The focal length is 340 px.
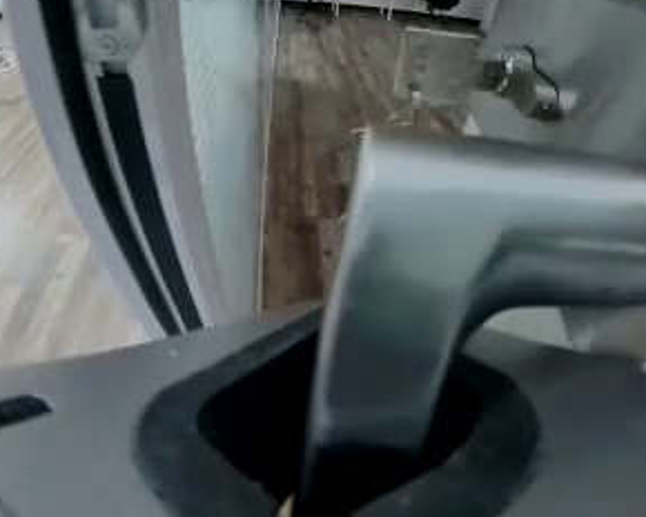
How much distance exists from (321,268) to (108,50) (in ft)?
4.182

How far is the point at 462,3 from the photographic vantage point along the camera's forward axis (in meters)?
3.894

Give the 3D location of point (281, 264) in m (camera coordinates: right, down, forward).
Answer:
(-0.165, 0.025, 1.394)

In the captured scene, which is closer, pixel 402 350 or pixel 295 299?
pixel 402 350

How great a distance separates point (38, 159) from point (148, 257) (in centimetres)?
205.0

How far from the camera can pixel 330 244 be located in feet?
4.824

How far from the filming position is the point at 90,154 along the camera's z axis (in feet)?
0.555

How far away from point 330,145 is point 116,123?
183.4 centimetres

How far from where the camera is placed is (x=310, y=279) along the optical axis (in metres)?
1.356

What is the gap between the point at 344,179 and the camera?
1.732 metres

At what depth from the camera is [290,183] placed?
5.539 feet

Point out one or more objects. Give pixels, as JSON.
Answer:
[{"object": "lever handle", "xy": [522, 221]}]

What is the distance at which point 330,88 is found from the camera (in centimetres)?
234.7

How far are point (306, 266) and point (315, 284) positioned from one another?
9.0cm

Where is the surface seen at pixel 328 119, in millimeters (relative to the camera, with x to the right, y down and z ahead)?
(32, -903, 2074)

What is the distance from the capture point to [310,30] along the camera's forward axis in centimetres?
322.9

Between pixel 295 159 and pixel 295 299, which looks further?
pixel 295 159

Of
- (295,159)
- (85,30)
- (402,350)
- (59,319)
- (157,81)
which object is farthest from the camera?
(295,159)
